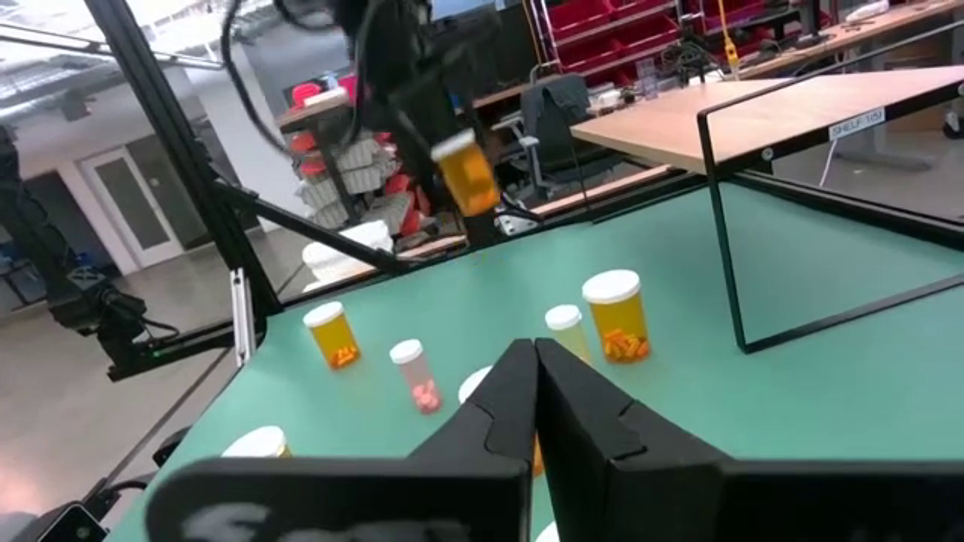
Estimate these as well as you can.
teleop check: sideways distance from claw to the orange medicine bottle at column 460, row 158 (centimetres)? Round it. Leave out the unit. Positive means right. -3
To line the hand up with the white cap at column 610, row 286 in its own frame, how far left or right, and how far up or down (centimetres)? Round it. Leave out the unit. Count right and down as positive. (9, 9)
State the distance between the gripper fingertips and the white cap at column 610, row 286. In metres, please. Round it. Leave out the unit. 0.29
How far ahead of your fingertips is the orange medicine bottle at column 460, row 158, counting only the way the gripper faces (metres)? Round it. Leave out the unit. 0.35
